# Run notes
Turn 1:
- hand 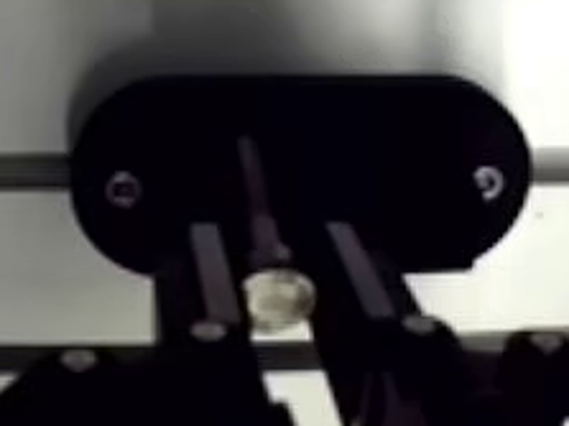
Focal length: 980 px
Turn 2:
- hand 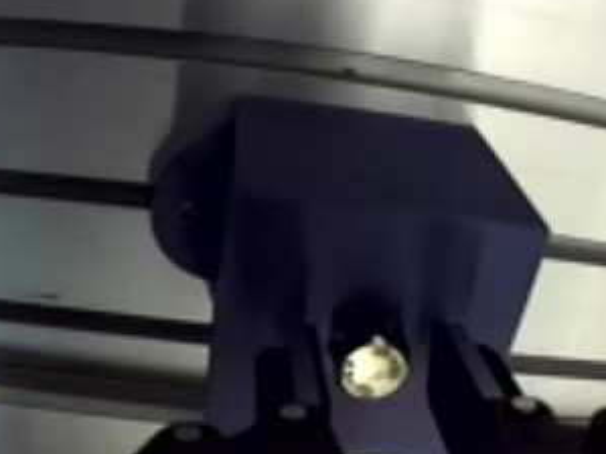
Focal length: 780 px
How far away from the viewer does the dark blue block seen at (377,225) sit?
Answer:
0.171 m.
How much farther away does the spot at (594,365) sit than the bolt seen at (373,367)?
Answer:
0.116 m.
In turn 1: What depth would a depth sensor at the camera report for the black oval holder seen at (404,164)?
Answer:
0.216 m.
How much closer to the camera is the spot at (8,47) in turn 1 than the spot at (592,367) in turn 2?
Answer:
0.089 m.
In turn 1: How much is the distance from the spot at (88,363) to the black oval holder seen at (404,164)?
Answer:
0.107 m.
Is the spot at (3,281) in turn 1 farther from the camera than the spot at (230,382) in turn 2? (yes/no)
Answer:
Yes.
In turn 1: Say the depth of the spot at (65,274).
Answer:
0.225 m.
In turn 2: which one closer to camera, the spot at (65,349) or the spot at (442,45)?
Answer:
The spot at (442,45).
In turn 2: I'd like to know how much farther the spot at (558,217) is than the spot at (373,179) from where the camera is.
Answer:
0.071 m.
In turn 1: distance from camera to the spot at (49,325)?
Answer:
0.230 m.
